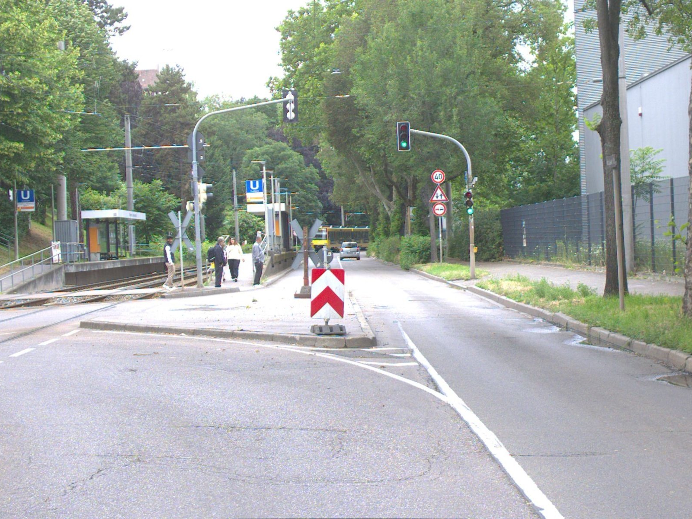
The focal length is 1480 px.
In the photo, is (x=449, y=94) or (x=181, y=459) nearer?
(x=181, y=459)

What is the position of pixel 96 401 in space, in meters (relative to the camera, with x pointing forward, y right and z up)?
(14.05, -2.37, -1.33)

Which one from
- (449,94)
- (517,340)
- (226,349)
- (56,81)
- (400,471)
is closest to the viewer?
(400,471)

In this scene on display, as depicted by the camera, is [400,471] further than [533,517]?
Yes

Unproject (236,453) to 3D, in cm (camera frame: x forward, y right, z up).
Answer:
(1059, -78, -138)

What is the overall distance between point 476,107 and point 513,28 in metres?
7.17

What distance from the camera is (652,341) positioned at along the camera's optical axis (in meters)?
20.3

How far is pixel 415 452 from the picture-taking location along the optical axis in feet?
35.4

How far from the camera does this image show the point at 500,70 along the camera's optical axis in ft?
239

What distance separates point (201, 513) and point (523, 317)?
2207 centimetres

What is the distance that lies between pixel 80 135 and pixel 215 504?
61130 millimetres

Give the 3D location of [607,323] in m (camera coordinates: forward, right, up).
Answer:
(24.34, 4.29, -1.04)

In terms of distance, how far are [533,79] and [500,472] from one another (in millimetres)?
65799

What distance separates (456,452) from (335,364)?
24.9 feet

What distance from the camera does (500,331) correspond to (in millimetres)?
25565

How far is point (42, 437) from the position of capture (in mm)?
11370

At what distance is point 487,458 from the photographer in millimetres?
10538

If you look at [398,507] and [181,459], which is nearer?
[398,507]

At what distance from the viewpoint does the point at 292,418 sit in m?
12.7

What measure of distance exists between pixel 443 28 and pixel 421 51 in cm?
162

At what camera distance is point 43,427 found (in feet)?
39.3

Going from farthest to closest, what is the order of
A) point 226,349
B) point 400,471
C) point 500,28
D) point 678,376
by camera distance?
point 500,28
point 226,349
point 678,376
point 400,471

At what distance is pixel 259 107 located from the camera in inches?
1799
